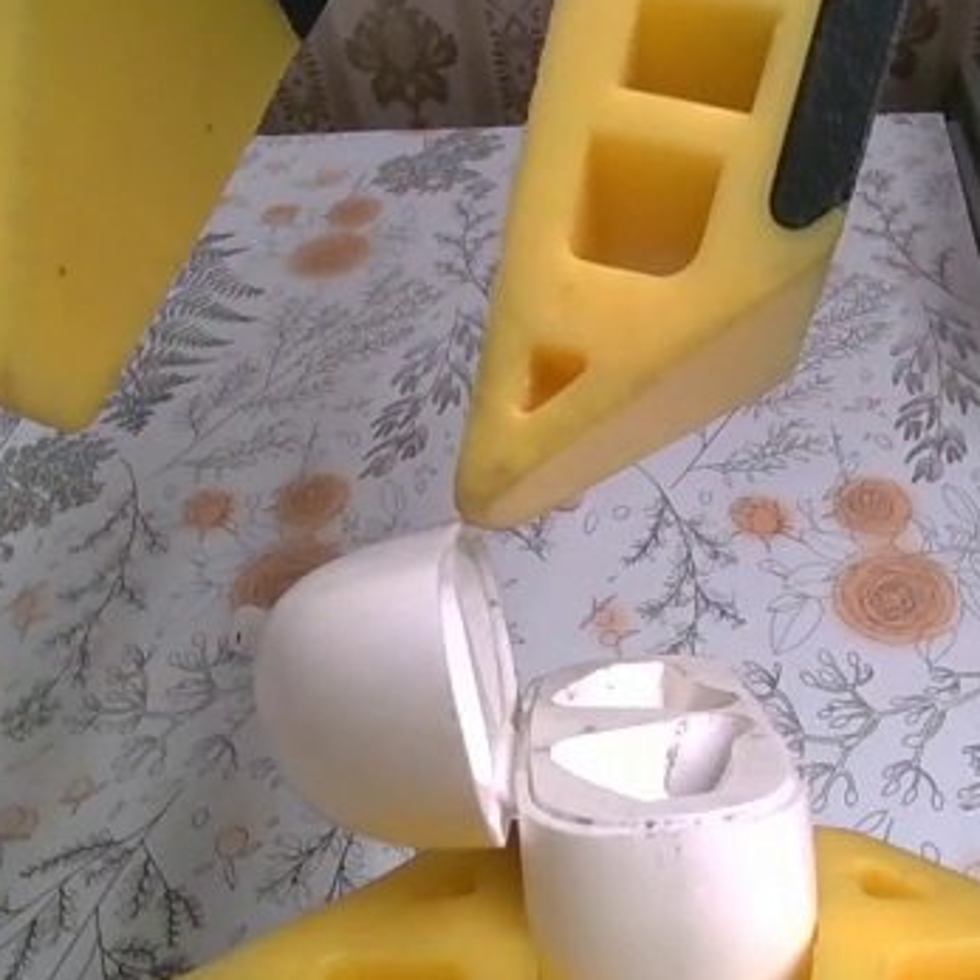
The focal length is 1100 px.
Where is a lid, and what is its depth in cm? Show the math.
Position in the image: (388, 662)
Edge pixels: (386, 540), (386, 840)
Apparent size = 840 − 540 = 300 px
Real size ≈ 2.0 cm
Depth = focal length × real size ÷ apparent size = 1100 × 2.0 ÷ 300 = 7.3 cm
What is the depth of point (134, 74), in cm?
10.3
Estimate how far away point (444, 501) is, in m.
0.40
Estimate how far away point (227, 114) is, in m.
0.12
